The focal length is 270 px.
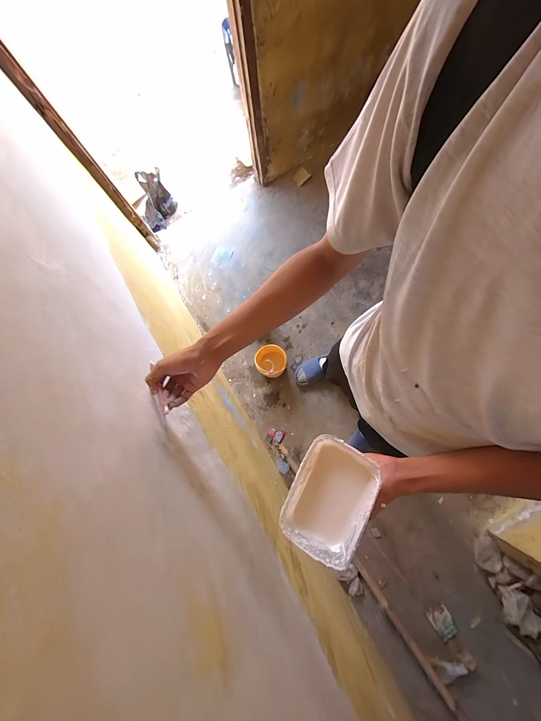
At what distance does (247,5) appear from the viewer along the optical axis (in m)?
0.988

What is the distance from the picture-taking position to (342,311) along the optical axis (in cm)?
152.6

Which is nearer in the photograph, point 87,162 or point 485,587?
point 87,162

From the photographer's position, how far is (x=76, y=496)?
256 mm

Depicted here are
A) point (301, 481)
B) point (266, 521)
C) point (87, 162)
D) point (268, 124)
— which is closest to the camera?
point (301, 481)

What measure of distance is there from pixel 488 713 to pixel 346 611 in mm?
755

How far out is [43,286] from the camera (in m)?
0.402

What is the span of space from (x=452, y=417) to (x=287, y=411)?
1.145 meters

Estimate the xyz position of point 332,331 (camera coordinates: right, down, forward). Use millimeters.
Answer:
(348, -162, 1520)

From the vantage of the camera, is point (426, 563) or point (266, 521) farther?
point (426, 563)

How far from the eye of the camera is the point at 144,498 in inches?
13.87

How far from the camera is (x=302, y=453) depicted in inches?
55.25

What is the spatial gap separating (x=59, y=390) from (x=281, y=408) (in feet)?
3.977

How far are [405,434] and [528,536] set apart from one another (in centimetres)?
118.1

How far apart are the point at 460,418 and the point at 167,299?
1526 mm

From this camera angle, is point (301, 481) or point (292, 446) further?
point (292, 446)

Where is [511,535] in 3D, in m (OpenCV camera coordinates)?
(1.028, 0.749, 1.152)

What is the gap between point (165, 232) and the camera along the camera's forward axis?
5.478 feet

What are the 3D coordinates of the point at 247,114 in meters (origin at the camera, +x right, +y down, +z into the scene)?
(-0.117, -1.238, 1.357)

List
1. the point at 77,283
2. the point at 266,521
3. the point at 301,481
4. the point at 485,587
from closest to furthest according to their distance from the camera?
the point at 301,481
the point at 77,283
the point at 266,521
the point at 485,587

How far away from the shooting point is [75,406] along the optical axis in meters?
0.319

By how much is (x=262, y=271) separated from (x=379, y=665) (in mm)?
1848

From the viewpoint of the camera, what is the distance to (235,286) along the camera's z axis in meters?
1.612
